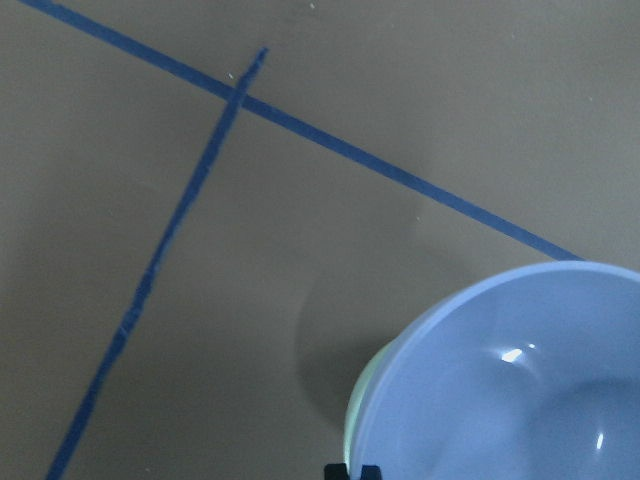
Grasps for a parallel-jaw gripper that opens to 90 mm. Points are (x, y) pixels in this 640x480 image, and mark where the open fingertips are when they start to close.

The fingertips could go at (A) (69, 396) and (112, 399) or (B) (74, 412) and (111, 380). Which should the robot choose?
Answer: A

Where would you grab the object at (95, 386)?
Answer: [[70, 387], [115, 405]]

